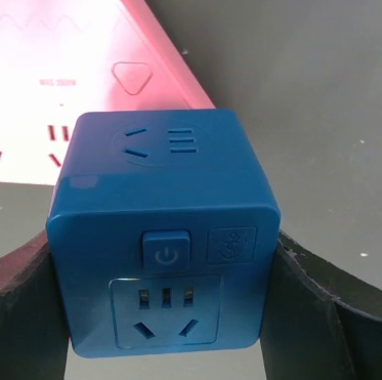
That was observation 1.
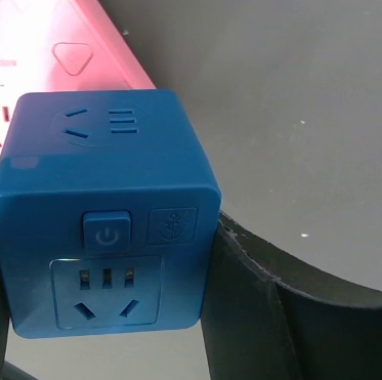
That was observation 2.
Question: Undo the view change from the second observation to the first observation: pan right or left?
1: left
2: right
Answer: 2

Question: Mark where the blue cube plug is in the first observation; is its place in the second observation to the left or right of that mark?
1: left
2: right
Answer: 1

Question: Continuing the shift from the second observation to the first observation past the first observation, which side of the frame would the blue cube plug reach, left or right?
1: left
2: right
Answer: 2

